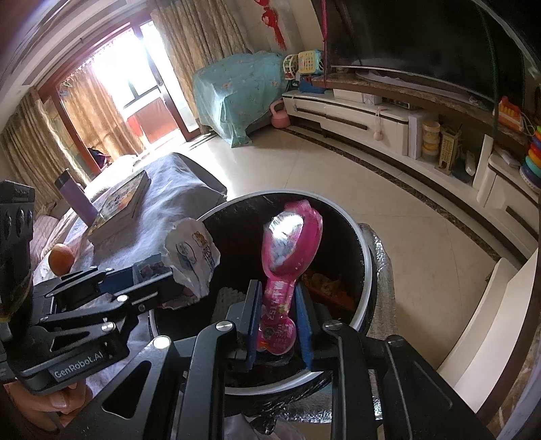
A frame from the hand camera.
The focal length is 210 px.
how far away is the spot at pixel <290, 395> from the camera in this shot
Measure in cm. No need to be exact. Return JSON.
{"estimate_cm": 10}

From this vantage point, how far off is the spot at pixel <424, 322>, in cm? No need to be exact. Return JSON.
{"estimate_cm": 45}

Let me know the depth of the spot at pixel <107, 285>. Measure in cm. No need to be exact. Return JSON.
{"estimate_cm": 11}

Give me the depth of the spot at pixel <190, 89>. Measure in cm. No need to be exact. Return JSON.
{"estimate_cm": 174}

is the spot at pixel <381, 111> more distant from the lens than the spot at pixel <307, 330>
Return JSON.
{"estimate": true}

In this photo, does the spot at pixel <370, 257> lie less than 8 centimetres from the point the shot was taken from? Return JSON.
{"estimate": false}

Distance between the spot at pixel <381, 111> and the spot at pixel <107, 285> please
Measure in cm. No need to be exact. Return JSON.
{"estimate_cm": 107}

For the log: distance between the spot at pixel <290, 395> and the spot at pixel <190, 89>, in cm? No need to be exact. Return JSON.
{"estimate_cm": 249}

